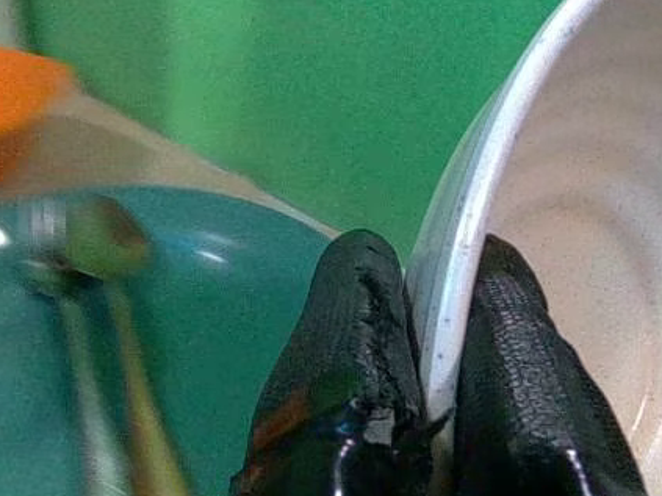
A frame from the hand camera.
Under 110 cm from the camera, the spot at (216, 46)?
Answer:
Yep.
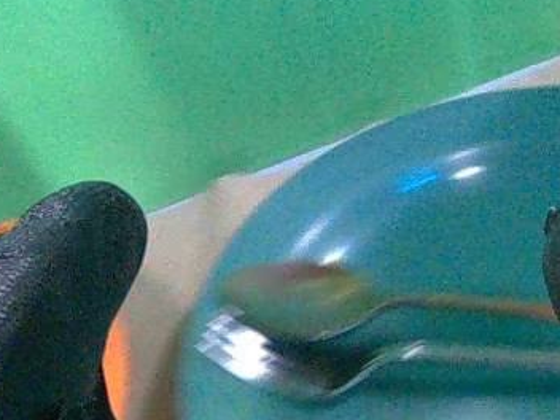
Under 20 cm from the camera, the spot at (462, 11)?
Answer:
Nope.
